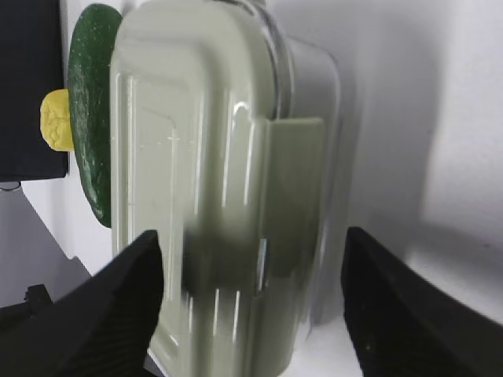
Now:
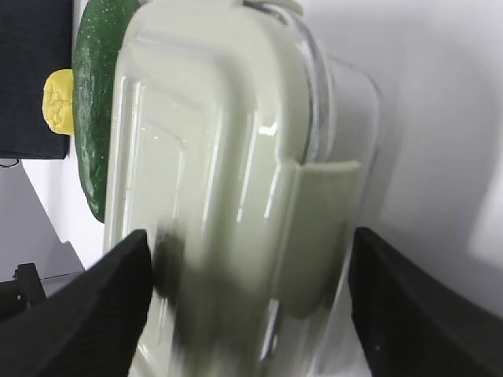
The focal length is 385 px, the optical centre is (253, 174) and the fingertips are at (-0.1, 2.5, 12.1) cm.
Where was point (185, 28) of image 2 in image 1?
[168, 23]
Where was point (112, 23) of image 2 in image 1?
[101, 40]
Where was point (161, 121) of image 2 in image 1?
[155, 104]
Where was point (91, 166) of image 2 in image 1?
[92, 173]
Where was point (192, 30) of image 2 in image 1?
[174, 24]
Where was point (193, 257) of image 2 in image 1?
[191, 222]
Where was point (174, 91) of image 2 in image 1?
[163, 77]
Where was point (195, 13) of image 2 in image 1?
[175, 10]
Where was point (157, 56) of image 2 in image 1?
[147, 49]
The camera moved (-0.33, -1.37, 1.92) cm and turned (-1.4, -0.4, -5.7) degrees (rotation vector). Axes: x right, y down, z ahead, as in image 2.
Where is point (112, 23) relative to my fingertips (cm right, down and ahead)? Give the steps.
Match in image 1: (101, 40)
Lens distortion: small
Without the rotation = (101, 40) rotated by (1.4, 0.4, 5.7) degrees = (117, 15)
Parallax in y = 15 - 23 = -8 px, too small to triangulate
Depth ≈ 25.5 cm
Right of the camera ≈ -9.2 cm
Down from the camera ≈ -9.9 cm
From the fingertips = (right, down, depth) - fingertips = (-9.2, -9.9, 25.5) - (-0.1, 2.5, 12.1) = (-9.1, -12.4, 13.4) cm
Would the fingertips close on that exact spot? no
